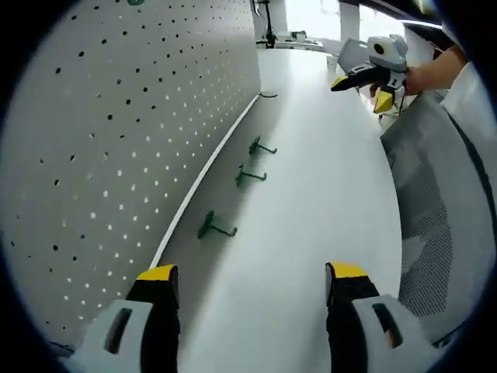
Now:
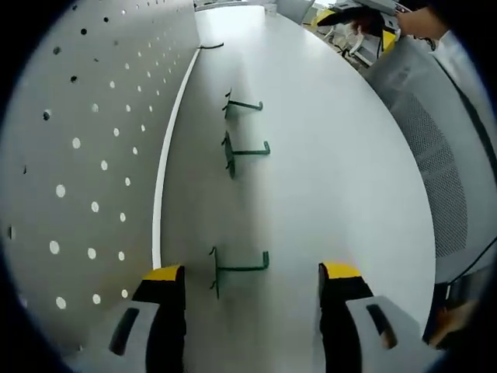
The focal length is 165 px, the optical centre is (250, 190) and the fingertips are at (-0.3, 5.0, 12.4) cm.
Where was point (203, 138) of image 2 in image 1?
[228, 164]
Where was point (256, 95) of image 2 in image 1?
[279, 143]
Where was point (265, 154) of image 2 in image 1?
[262, 179]
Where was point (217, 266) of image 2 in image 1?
[209, 223]
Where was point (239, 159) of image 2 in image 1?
[245, 177]
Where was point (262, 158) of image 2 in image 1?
[258, 181]
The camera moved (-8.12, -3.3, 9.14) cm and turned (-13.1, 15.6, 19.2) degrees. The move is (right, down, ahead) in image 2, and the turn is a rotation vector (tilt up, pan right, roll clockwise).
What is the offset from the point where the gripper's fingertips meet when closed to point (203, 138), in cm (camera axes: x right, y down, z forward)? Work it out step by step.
In image 1: (228, 164)
Lens distortion: too large to triangulate
Depth by eye ~ 16.3 cm
Right of the camera ~ -5.0 cm
Down from the camera ~ -5.4 cm
Offset = (right, down, depth) - fingertips = (-5.0, -5.4, 16.3) - (-0.3, 5.0, 12.4) = (-4.7, -10.4, 3.9) cm
Is that point where the fingertips would close? no
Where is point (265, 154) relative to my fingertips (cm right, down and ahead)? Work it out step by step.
In image 1: (262, 179)
Lens distortion: small
Corrected for the turn = (262, 179) rotated by (13.1, -15.6, -19.2) degrees = (206, 144)
Parallax in x = 206 - 265 = -59 px
Pixels from centre = 206 - 250 = -44 px
Depth = (focal length * move right - pixels from centre * move ahead) / parallax = (165 * (-8.12) - (-44) * 9.14) / (-59) = (-1339.8 - (-402.16)) / (-59) = -937.64 / (-59) = 15.9 cm
Right of the camera = (x - centre x) * depth / focal length = (265 - 250) * 15.9 / 165 = 1.4 cm
Down from the camera = (y - centre y) * depth / focal length = (154 - 190) * 15.9 / 165 = -3.5 cm
Offset = (right, down, depth) - fingertips = (1.4, -3.5, 15.9) - (-0.3, 5.0, 12.4) = (1.7, -8.5, 3.5) cm
Is that point where the fingertips would close? no
